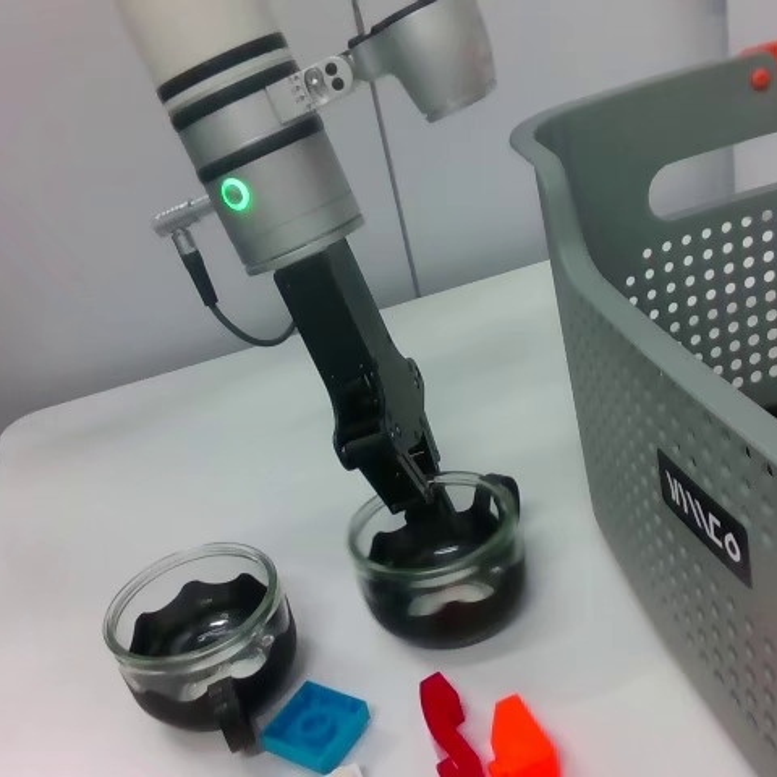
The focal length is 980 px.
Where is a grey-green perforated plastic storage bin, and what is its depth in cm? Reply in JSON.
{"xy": [713, 311], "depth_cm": 48.4}
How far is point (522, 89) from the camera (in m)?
0.78
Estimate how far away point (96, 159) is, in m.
0.73
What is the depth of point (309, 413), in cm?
64.1
